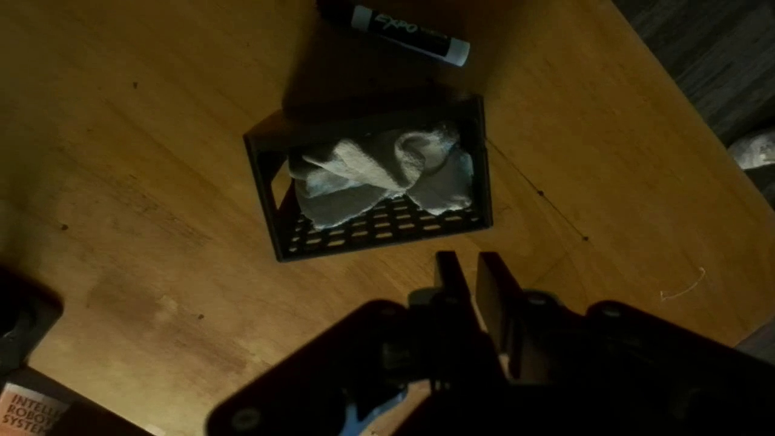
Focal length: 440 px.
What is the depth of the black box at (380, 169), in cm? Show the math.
True size ≈ 13.4 cm
Edge pixels: (257, 189), (486, 152)
Size in pixels = √((486 - 257)² + (189 - 152)²) = 232 px
Distance from the camera = focal length · true size / size in pixels = 440 · 13.4 / 232 = 25.4 cm
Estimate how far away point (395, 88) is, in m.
0.369
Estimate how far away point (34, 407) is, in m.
0.838
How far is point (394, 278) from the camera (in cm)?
42.9
